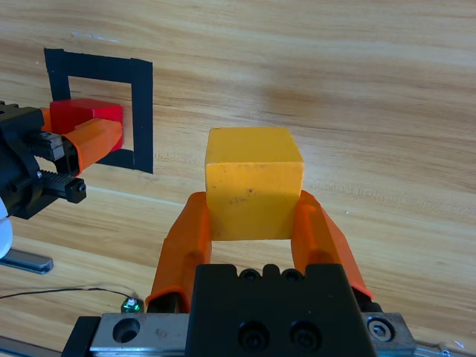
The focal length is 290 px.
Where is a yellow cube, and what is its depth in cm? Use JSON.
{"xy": [253, 163], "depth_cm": 11.9}
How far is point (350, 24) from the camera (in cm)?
20.4
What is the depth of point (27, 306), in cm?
41.3
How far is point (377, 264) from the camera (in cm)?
28.0
